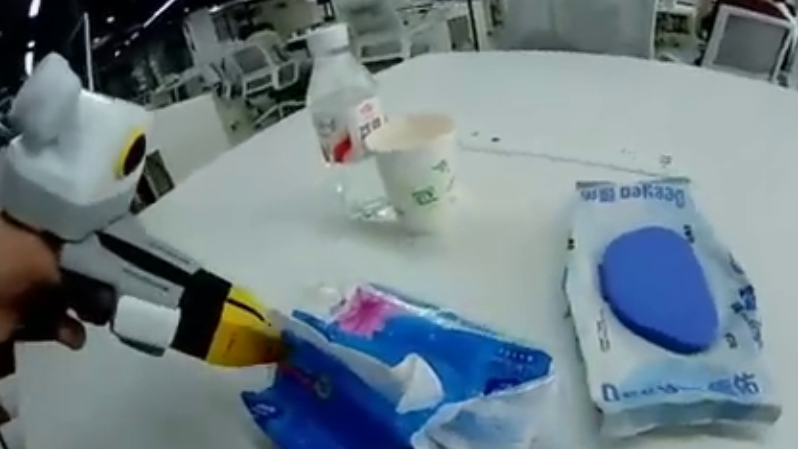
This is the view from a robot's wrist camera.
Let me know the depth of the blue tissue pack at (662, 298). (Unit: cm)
~22.4 cm
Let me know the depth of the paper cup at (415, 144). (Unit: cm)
~30.4 cm
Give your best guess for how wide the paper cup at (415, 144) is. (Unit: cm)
~5.7 cm
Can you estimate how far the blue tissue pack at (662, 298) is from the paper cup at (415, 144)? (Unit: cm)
~21.0 cm
